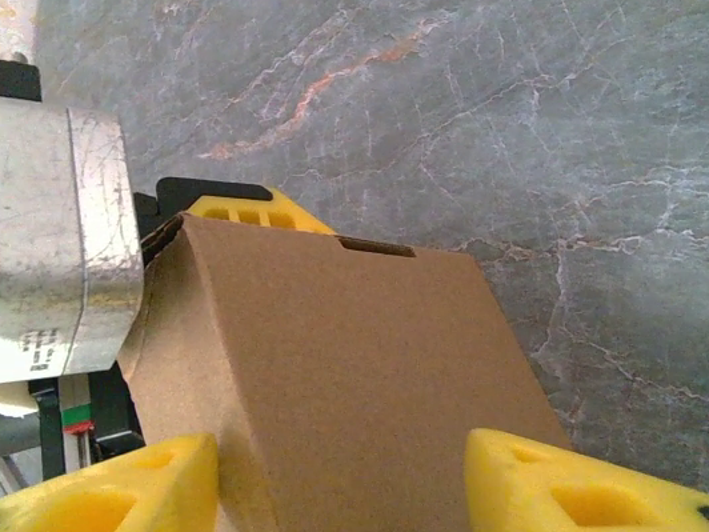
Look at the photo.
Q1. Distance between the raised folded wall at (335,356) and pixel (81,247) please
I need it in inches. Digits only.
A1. 2.2

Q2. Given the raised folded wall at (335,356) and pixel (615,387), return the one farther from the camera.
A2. pixel (615,387)

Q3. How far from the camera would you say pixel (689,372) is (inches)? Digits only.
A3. 6.5

